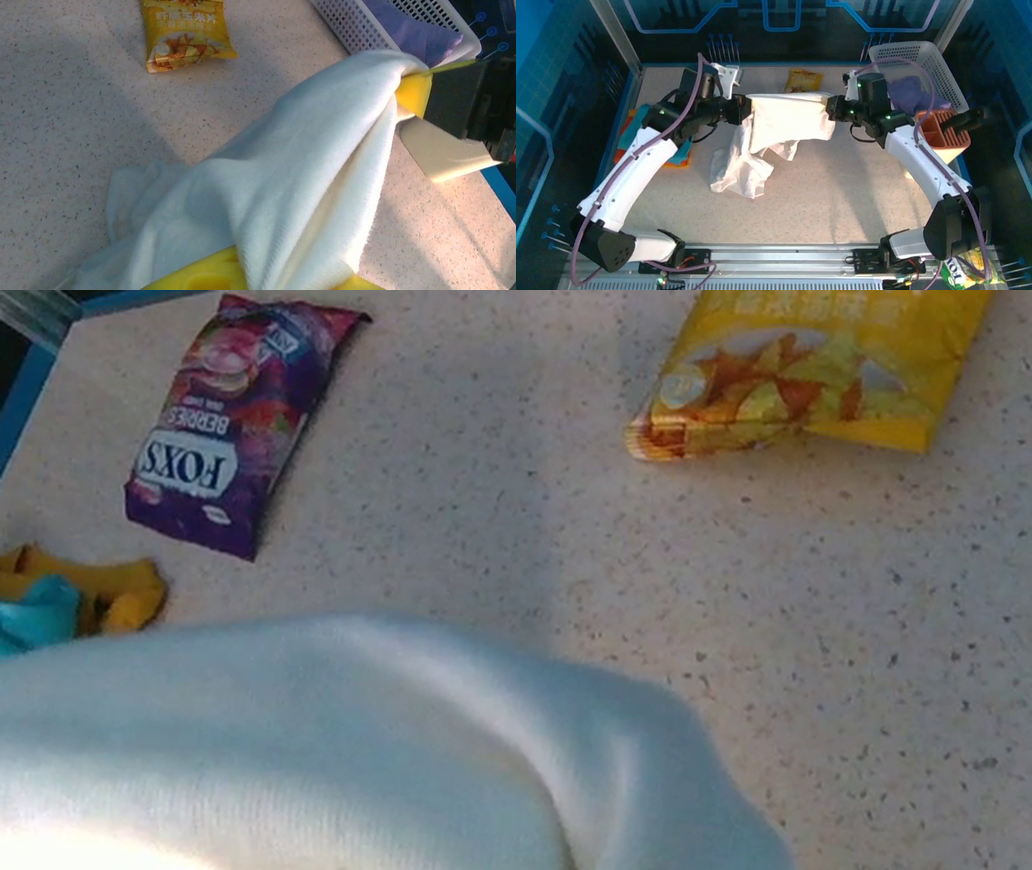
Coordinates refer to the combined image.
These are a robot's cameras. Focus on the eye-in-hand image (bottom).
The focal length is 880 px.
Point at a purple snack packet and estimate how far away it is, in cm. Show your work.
Position in the image: (236, 430)
Endpoints: (180, 539), (292, 302)
Span in pixels = sqrt((292 - 180)**2 + (539 - 302)**2) = 262 px
Real span ~ 15.7 cm
Depth = focal length * real span / span in pixels = 880 * 15.7 / 262 = 52.7 cm
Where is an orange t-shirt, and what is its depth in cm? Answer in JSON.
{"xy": [128, 597], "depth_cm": 49.9}
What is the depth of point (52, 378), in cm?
70.2
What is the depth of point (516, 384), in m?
0.448
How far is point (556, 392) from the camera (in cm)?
43.4
